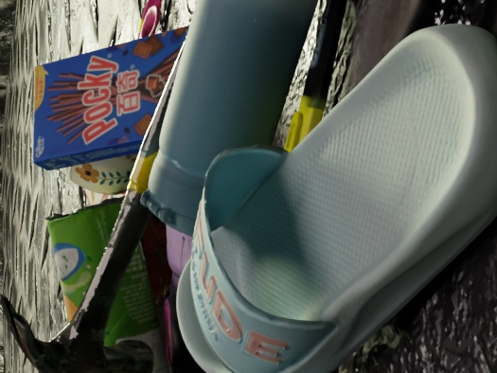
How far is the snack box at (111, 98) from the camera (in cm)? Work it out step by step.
Opposite edges: (33, 161), (187, 27)
Real span ~ 15.8 cm
Span in pixels = sqrt((187 - 33)**2 + (161 - 27)**2) = 204 px
Focal length ~ 870 px
Distance = focal length * real span / span in pixels = 870 * 15.8 / 204 = 67.4 cm
